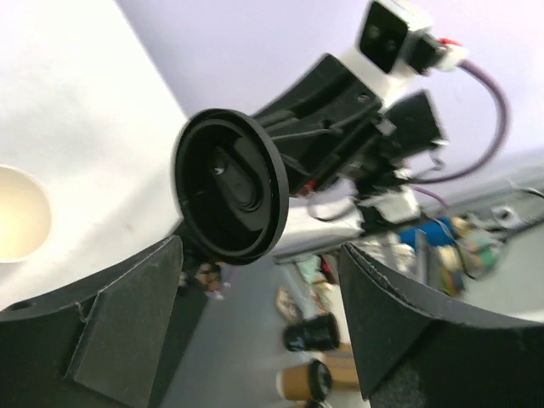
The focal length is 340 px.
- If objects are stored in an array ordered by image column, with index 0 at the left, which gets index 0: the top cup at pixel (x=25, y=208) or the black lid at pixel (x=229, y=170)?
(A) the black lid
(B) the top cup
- B
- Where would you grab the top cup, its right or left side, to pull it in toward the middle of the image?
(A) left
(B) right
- B
